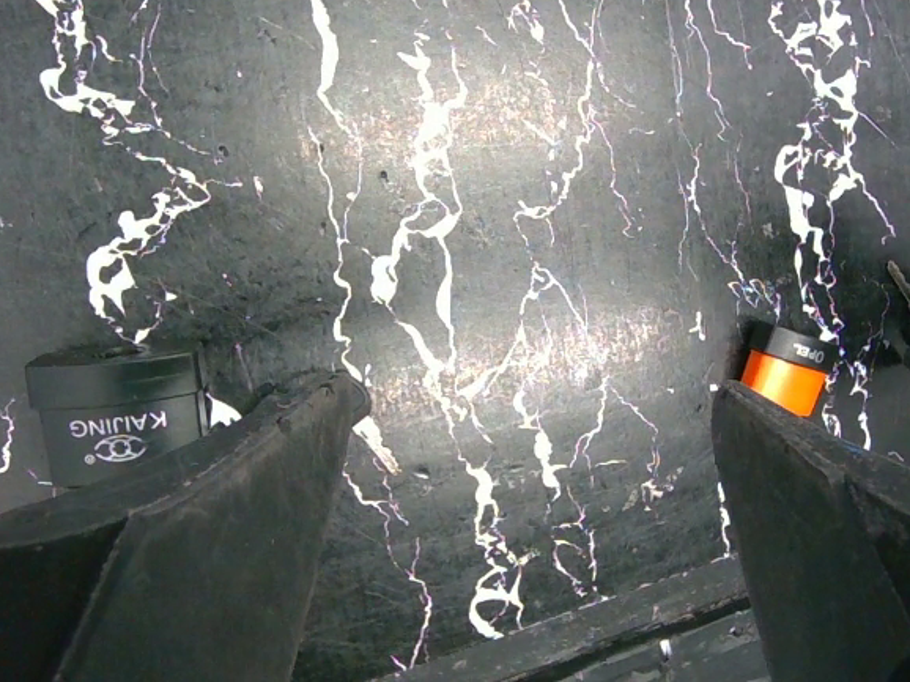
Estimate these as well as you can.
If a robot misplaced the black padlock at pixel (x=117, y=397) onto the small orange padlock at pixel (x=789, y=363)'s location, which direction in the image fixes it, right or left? Left.
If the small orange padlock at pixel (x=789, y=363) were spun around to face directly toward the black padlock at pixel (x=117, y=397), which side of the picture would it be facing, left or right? Left.
